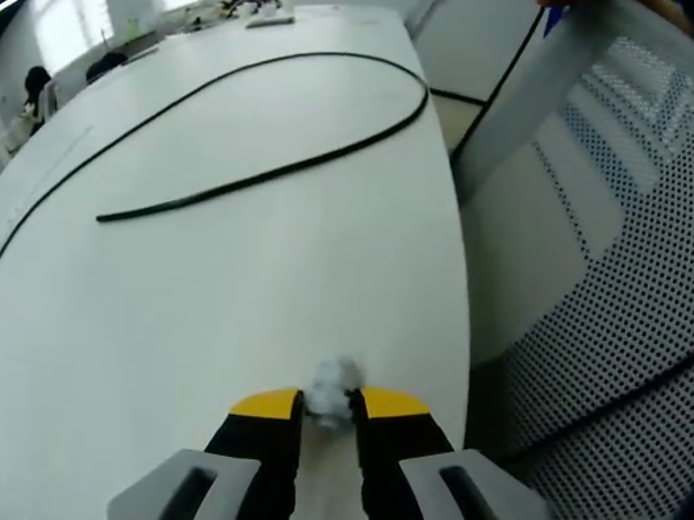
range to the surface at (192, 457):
0.05m.
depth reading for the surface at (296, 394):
0.11m.
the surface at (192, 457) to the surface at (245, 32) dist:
0.99m.
